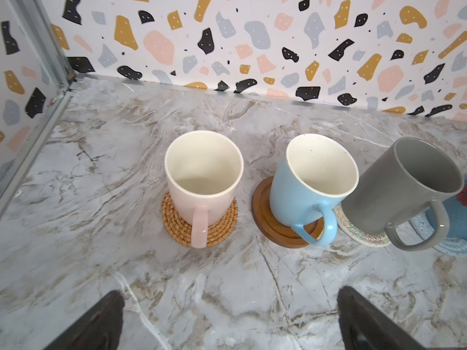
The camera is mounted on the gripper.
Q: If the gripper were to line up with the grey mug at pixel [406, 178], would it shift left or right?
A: Horizontally, the grey mug at pixel [406, 178] is offset from the gripper to the right.
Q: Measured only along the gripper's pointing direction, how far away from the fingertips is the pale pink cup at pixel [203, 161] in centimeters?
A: The axial distance from the jaws to the pale pink cup at pixel [203, 161] is 19.4 cm.
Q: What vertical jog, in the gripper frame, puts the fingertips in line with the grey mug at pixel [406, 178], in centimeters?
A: The TCP, moving up or down in gripper coordinates to center on the grey mug at pixel [406, 178], needs to go 2.1 cm down.
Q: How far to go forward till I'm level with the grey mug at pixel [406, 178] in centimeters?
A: The forward distance from the fingertips along the tool axis to the grey mug at pixel [406, 178] is 15.5 cm.
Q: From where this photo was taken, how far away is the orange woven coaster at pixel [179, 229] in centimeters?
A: The range from the camera to the orange woven coaster at pixel [179, 229] is 29.3 cm.
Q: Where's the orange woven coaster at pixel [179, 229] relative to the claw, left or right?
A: Relative to my fingers, the orange woven coaster at pixel [179, 229] is on my left.
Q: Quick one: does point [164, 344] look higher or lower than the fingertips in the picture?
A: Point [164, 344] is lower in the picture.
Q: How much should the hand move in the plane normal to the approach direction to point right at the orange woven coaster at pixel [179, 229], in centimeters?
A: Aligning the claw with the orange woven coaster at pixel [179, 229] in the tool frame takes 6.3 cm left and 10.0 cm down.
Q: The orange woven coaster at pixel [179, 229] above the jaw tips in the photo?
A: Yes.
